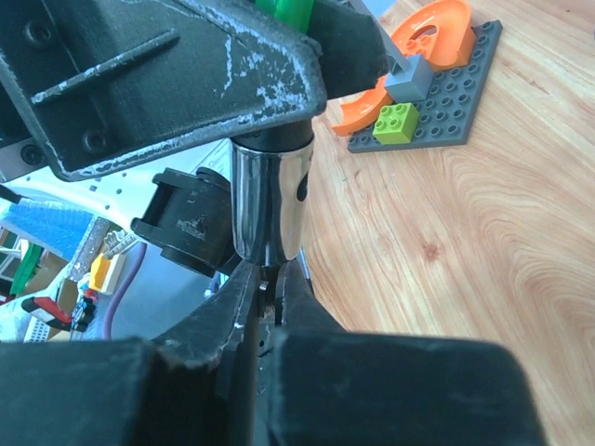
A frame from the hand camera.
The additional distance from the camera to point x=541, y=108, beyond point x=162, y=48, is 22.3 cm.
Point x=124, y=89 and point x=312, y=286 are 30.9 cm apart.
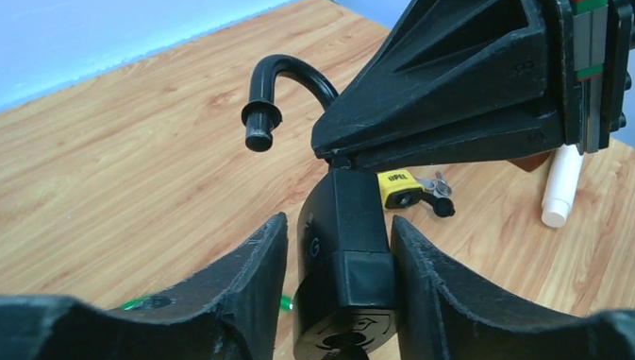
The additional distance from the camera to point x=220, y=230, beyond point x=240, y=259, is 31.6 cm.
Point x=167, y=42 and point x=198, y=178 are 30.8 cm apart.
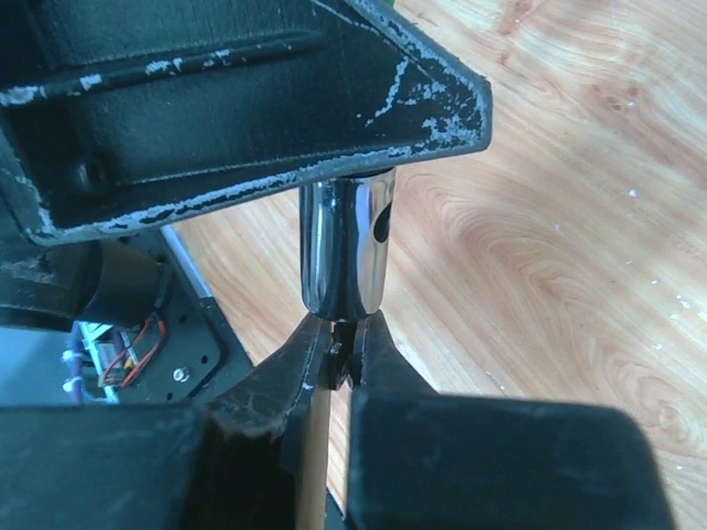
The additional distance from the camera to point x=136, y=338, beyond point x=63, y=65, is 29.9 cm.
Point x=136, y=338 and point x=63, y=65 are 33.6 cm apart.
